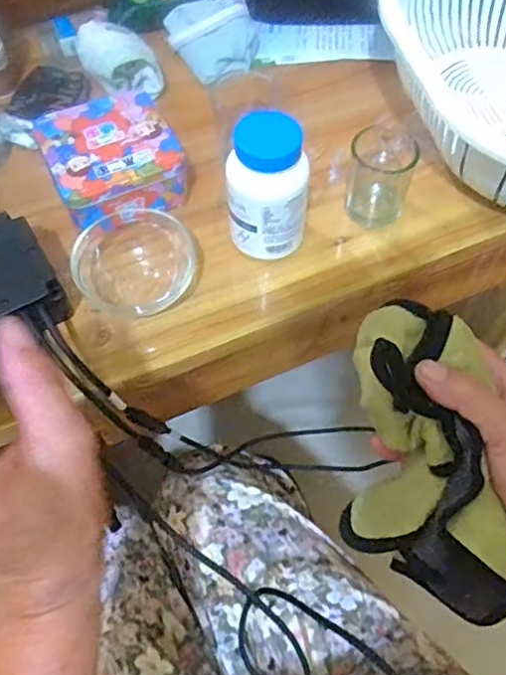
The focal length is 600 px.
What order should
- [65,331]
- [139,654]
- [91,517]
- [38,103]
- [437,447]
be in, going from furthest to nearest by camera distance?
1. [38,103]
2. [139,654]
3. [65,331]
4. [437,447]
5. [91,517]

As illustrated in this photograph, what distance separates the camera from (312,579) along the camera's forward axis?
0.526 metres

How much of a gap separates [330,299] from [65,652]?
0.294 m

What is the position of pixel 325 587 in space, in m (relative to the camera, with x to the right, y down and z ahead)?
(0.062, 0.210, 0.525)

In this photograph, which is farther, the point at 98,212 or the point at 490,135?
the point at 98,212

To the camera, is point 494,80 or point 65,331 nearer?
point 65,331

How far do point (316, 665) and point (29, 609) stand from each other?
308 millimetres

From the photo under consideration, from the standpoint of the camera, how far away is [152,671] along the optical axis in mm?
507

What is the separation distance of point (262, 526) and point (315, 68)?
453 mm

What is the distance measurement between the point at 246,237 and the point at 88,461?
0.784 feet

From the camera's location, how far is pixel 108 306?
1.505 feet

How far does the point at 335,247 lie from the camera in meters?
0.490

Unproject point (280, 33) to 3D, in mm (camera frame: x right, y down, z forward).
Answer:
(29, -320, 613)

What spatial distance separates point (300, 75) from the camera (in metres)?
0.600

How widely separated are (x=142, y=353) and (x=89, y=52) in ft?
0.978

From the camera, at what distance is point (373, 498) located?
1.255ft

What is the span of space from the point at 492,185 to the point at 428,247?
0.068 metres

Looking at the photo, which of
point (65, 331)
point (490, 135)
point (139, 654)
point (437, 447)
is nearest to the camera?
point (437, 447)

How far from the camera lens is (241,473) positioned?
594 mm

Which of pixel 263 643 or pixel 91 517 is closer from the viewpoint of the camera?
pixel 91 517

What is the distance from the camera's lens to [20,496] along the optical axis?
238mm

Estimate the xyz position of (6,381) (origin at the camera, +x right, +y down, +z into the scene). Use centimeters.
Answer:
(-10.5, 1.8, 26.4)

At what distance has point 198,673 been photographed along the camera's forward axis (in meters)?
0.543
